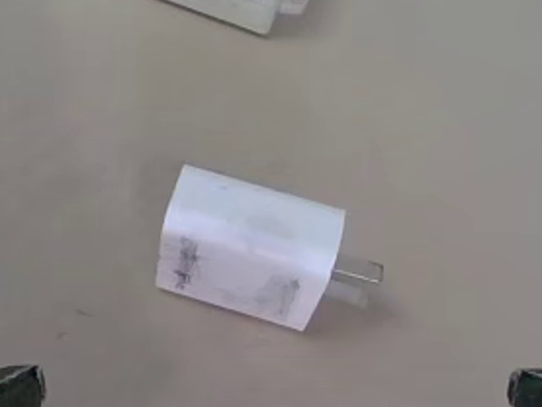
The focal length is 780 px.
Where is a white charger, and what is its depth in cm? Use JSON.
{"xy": [251, 249], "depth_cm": 20.3}
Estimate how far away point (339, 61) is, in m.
0.281
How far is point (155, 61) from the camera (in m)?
0.264
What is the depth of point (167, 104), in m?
0.257
